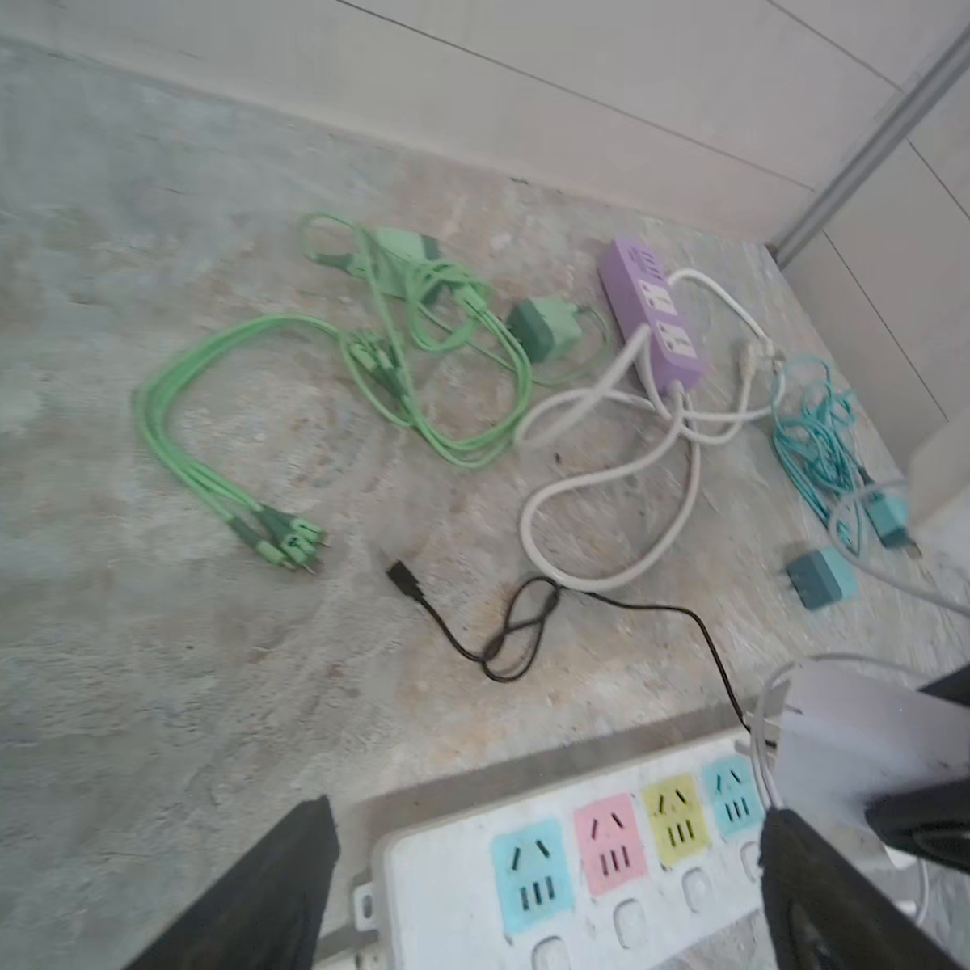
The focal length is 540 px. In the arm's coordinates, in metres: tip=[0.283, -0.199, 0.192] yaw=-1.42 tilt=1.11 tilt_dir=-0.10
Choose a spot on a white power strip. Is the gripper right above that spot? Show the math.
White power strip: at (532, 883)
Where the gripper would land: (346, 877)
Offset right in the image ≈ 0.073 m
Offset up in the image ≈ -0.003 m
Image right, in the arm's axes = (cos(yaw), sin(yaw)) = (cos(-1.42), sin(-1.42)) = (0.150, -0.989)
Image up, in the arm's axes = (-sin(yaw), cos(yaw)) = (0.989, 0.150)
Move = offset right · image right + offset up · image up = 0.073 · (0.150, -0.989) + (-0.003) · (0.989, 0.150) = (0.008, -0.073) m
New position = tip + move = (0.283, -0.199) + (0.008, -0.073) = (0.291, -0.272) m
Distance to move = √(0.008² + (-0.073)²) = 0.073 m
Lined up (within 0.02 m)? 0.073 ≥ 0.02, so no
